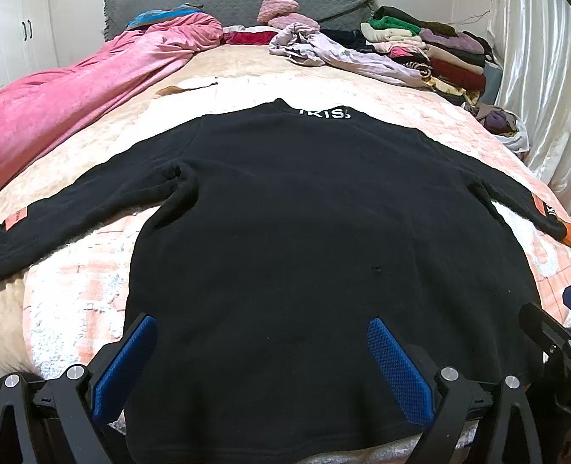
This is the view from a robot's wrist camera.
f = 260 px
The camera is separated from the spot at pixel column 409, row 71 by 781 millimetres.
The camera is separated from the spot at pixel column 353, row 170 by 288 millimetres.
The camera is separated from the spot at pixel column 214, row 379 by 135 millimetres.
